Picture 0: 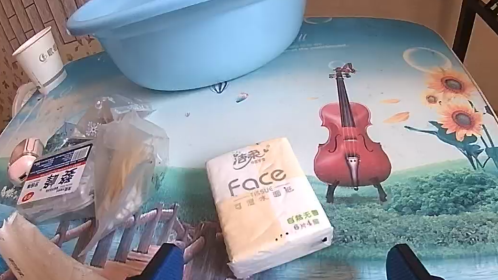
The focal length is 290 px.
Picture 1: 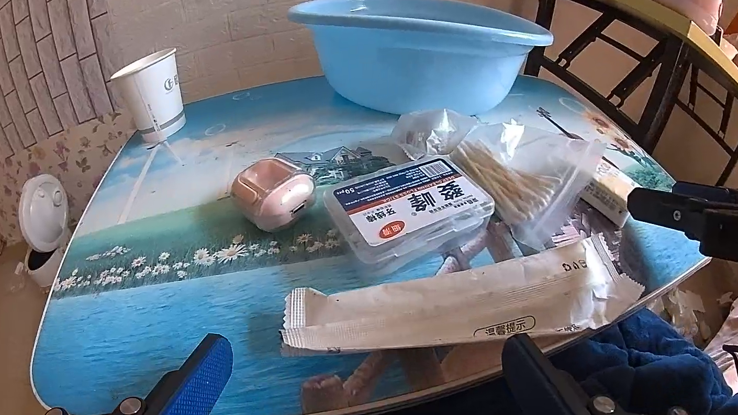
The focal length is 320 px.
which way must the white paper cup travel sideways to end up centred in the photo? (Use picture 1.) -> Right.
